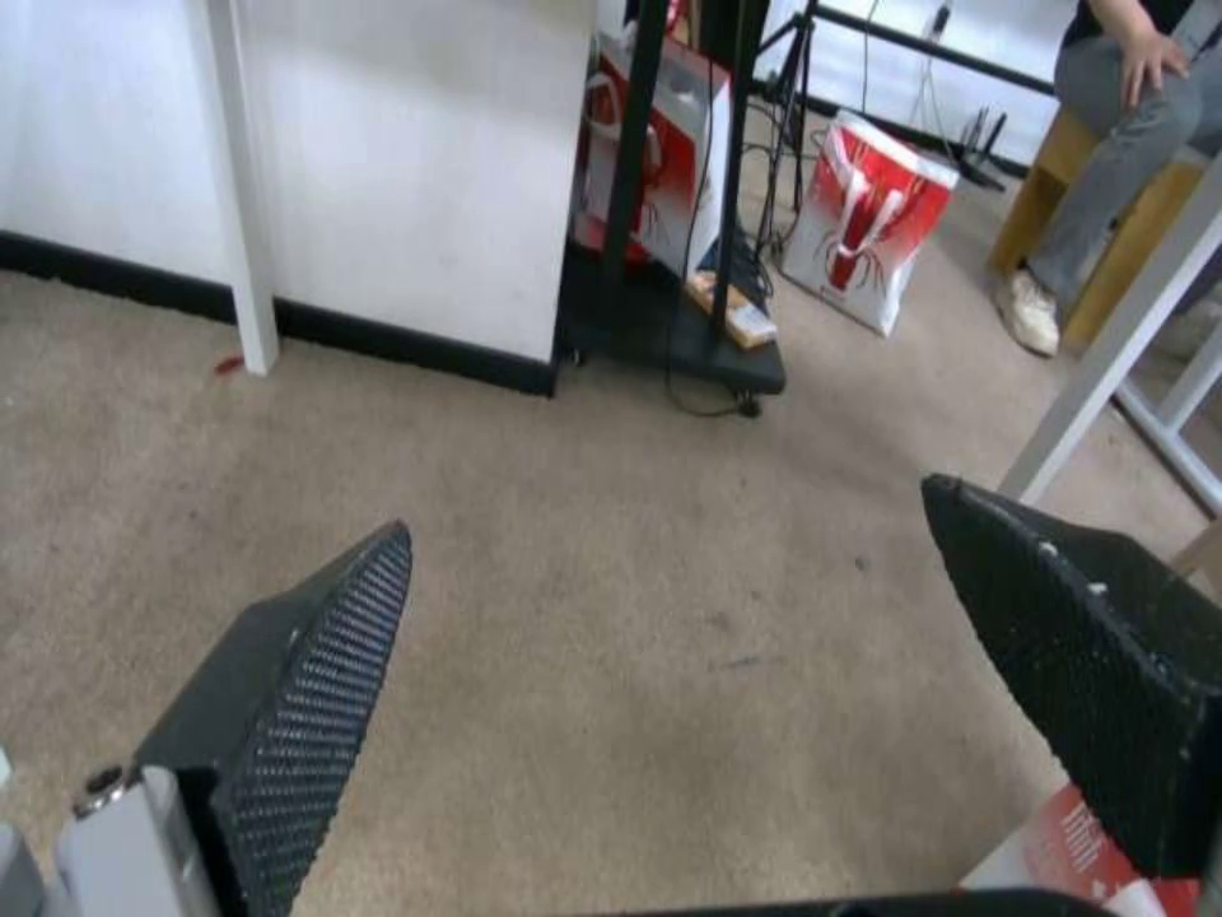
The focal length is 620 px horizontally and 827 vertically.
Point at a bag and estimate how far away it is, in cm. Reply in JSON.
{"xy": [876, 195], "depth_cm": 137.4}
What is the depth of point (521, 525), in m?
0.848
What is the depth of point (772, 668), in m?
0.800
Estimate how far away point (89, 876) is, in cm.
6.1
